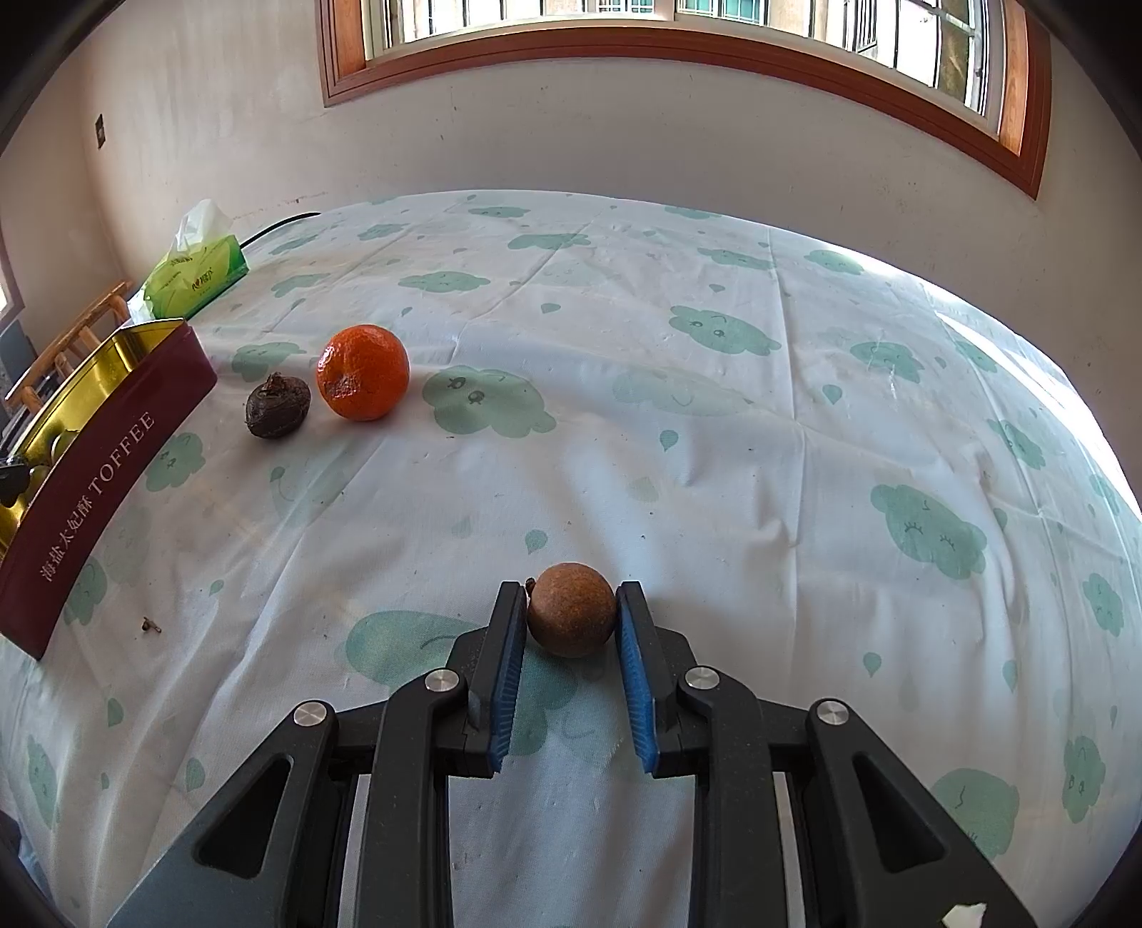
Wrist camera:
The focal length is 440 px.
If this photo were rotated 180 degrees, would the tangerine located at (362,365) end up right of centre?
yes
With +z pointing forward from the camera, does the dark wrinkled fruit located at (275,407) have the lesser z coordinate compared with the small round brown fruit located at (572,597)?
no
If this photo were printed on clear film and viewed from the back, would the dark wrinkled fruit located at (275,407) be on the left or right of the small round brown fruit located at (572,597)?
right
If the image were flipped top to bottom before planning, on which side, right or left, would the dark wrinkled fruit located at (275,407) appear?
left
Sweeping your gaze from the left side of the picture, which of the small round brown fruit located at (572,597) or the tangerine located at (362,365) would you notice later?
the small round brown fruit
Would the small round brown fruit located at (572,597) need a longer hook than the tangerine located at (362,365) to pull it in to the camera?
no
